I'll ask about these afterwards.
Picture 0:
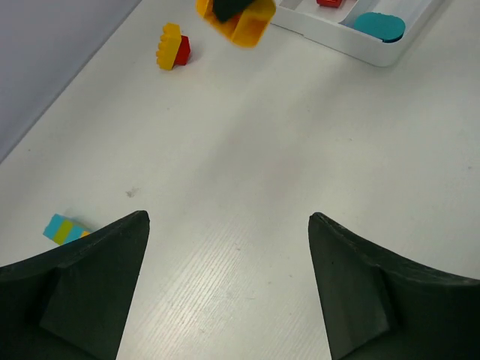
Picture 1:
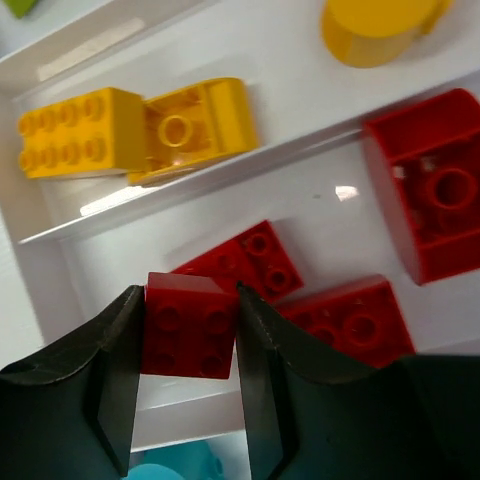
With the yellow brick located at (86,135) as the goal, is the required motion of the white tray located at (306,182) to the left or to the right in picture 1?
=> left
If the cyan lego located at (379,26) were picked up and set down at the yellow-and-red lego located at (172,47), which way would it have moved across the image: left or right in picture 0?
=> left
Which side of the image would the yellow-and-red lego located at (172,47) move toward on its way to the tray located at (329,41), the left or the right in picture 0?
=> right
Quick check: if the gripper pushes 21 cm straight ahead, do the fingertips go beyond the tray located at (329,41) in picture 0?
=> nope
